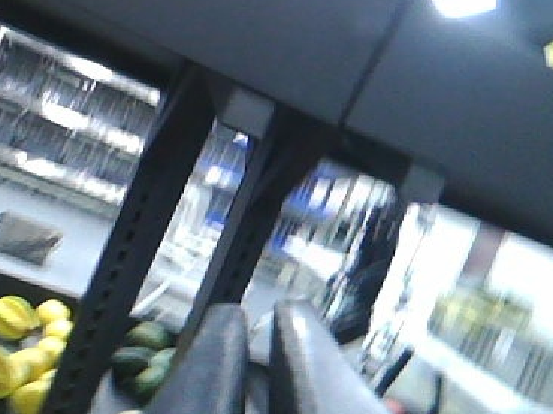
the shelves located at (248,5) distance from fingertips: 15.4 inches
